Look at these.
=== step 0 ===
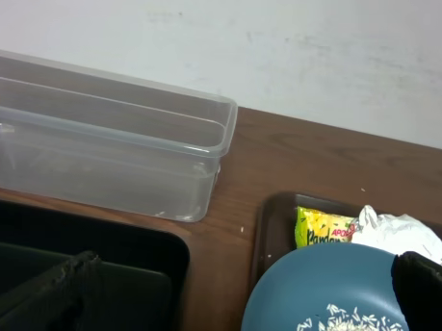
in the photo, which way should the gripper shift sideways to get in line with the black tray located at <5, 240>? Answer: left
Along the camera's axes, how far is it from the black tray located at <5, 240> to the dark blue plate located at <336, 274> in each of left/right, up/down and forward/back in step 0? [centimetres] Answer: right: 28.9, down: 3.4, forward: 1.6
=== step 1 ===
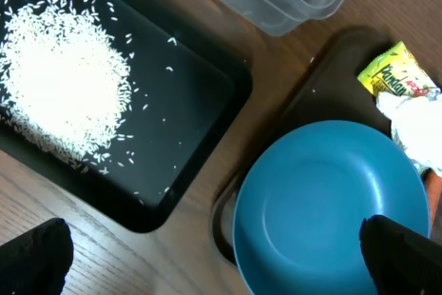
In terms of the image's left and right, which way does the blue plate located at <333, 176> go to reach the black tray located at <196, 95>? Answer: left
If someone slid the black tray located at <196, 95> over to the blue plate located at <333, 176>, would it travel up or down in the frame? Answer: down
